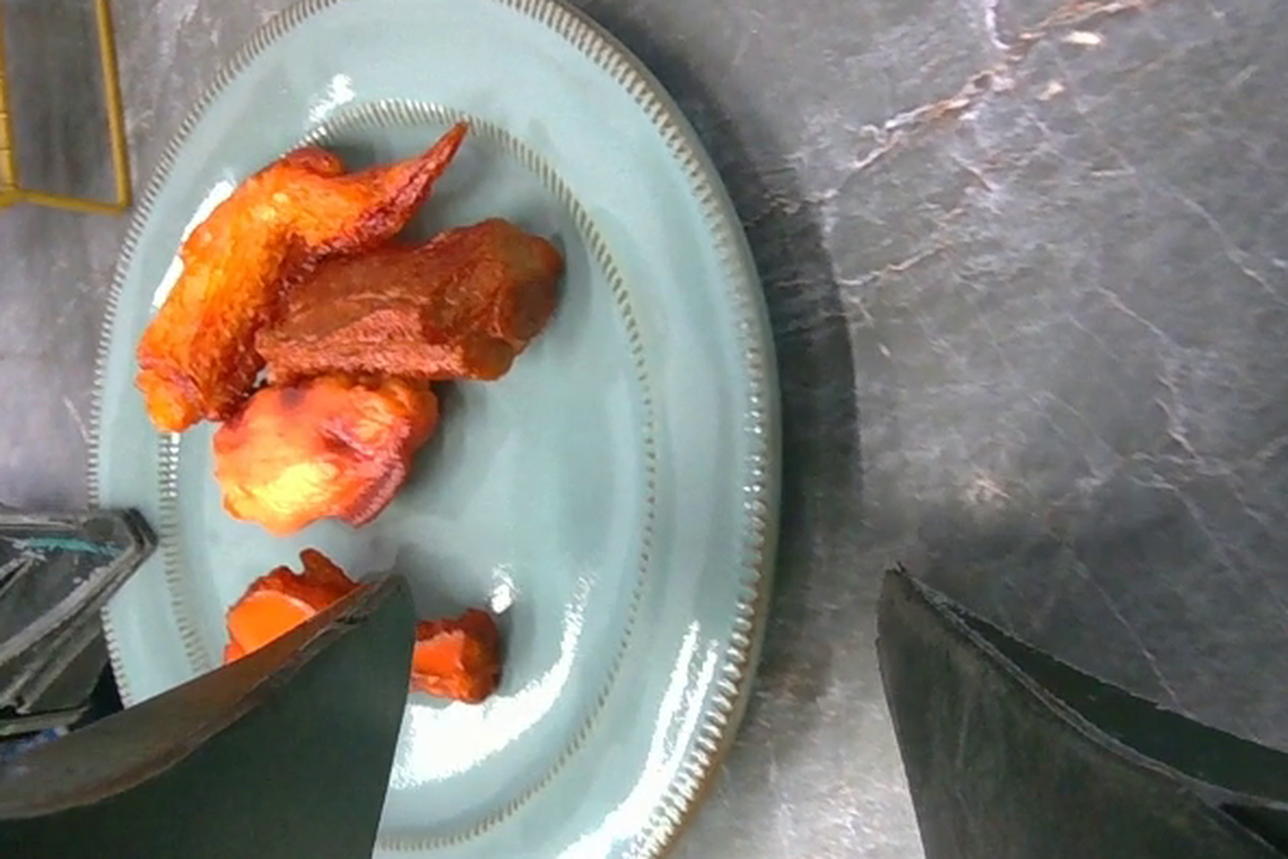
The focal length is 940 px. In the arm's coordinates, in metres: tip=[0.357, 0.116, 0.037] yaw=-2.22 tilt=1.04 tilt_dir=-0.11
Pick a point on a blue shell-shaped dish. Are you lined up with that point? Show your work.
Blue shell-shaped dish: pixel (584, 518)
Where the gripper would land, going straight down: (702, 584)
Error right in the image ≈ -0.033 m
Error up in the image ≈ 0.009 m
Image right, in the arm's axes = (cos(yaw), sin(yaw)) = (cos(-2.22), sin(-2.22)) = (-0.605, -0.797)
Image up, in the arm's axes = (-sin(yaw), cos(yaw)) = (0.797, -0.605)
Move = error right × image right + error up × image up = -0.033 × (-0.605, -0.797) + 0.009 × (0.797, -0.605) = (0.027, 0.021) m
Target = tip + move = (0.357, 0.116) + (0.027, 0.021) = (0.384, 0.137) m
Distance to move = √(0.027² + 0.021²) = 0.034 m
Lined up (within 0.02 m)? 0.034 ≥ 0.02, so no
